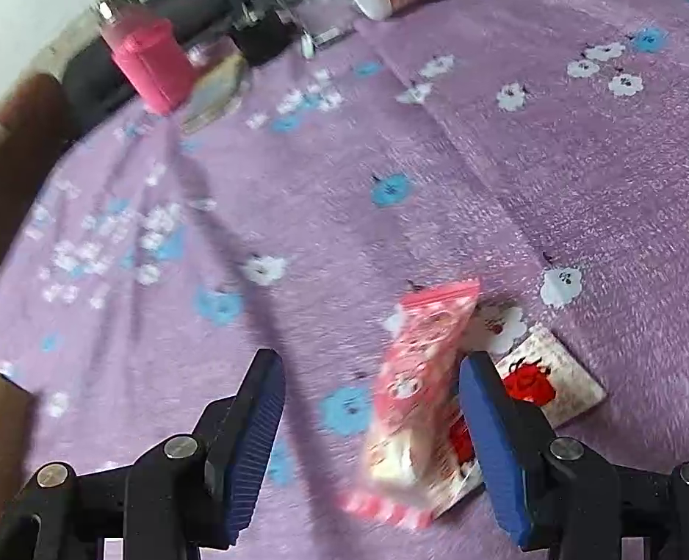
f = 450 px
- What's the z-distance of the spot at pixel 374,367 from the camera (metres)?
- Roughly 0.196 m.
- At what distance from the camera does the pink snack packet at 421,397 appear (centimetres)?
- Roughly 15.2 cm.
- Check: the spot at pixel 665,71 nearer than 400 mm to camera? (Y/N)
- Y.
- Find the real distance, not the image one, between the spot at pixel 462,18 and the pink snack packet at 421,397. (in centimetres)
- Roughly 31.2 cm.
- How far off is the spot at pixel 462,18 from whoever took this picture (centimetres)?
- Roughly 31.8 cm.
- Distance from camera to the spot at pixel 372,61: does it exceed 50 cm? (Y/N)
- N.
